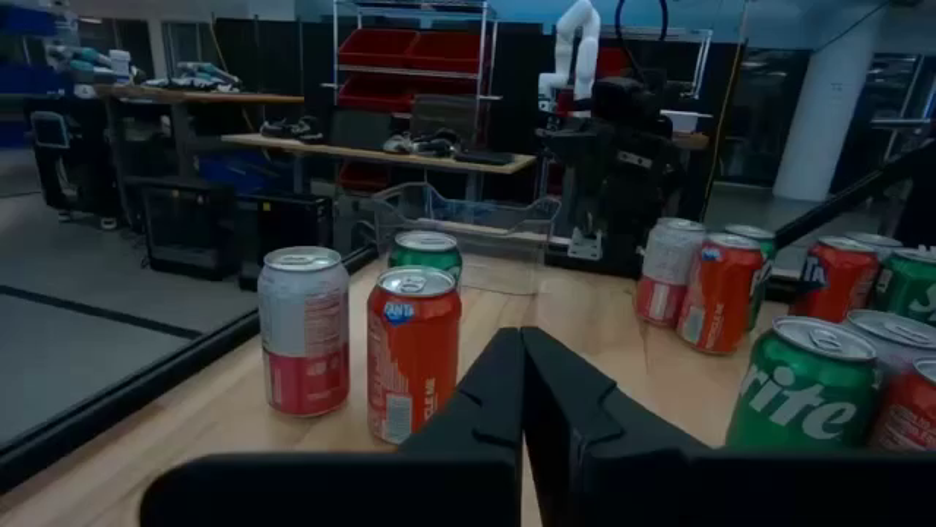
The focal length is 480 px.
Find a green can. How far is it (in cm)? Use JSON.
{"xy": [805, 409], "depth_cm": 27.1}
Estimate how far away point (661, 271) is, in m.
0.550
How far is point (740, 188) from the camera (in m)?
4.162
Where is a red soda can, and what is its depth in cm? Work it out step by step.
Pixel: (729, 261)
Edge pixels: (706, 352), (735, 234)
Apparent size = √((735 - 706)² + (352 - 234)²) = 122 px
Actual size ≈ 12.9 cm
Depth = focal length × actual size / apparent size = 480 × 12.9 / 122 = 50.8 cm
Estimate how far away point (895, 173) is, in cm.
60.1
